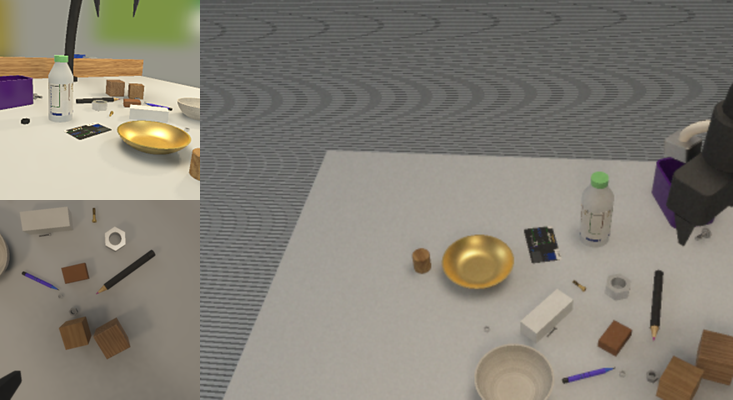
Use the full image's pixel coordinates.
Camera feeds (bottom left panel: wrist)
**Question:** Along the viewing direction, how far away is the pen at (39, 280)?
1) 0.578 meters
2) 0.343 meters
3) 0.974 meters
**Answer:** 2

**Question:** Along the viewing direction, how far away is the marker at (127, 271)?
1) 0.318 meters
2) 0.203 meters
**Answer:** 1

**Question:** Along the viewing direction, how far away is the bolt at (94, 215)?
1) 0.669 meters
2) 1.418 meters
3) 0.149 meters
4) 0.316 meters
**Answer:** 4

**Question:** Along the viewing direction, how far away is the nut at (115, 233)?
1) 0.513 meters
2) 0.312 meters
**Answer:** 2

